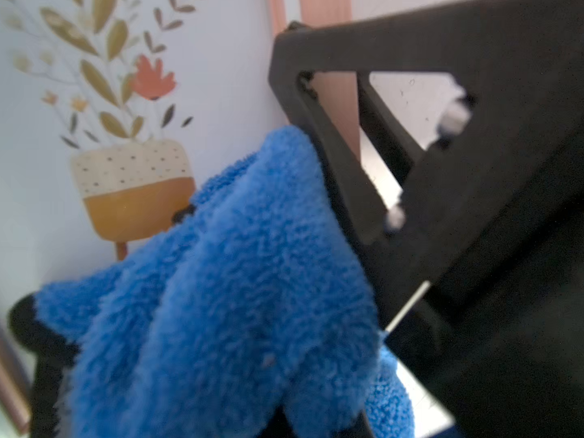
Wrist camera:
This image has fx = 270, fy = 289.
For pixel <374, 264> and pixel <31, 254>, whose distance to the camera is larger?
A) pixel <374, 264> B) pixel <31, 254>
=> B) pixel <31, 254>
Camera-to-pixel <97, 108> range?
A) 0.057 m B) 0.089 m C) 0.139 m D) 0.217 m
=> B) 0.089 m
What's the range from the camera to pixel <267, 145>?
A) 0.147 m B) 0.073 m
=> B) 0.073 m
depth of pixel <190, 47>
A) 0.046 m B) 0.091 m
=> B) 0.091 m
